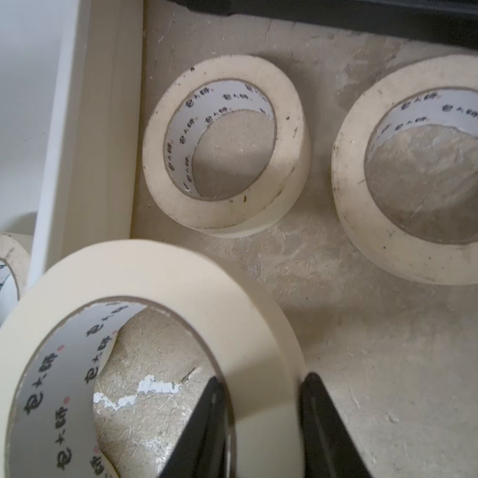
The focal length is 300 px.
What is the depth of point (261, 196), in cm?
18.0
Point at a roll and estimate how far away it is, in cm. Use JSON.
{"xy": [230, 84], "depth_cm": 20.6}
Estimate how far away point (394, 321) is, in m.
0.181
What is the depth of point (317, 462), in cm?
6.7
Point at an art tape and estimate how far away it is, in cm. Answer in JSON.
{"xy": [30, 433], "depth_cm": 10.5}
